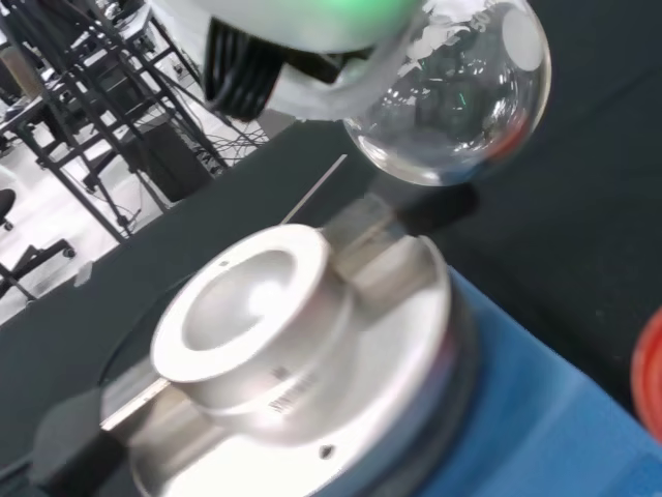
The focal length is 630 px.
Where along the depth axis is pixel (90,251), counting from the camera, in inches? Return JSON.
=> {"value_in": 130.2}
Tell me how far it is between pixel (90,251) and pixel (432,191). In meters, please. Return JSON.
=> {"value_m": 3.128}
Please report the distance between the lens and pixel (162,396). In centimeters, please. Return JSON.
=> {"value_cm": 23.3}
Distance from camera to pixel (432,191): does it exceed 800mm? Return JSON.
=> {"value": false}
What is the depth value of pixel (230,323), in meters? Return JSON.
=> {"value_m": 0.239}
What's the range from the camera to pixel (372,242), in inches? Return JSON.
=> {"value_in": 9.2}
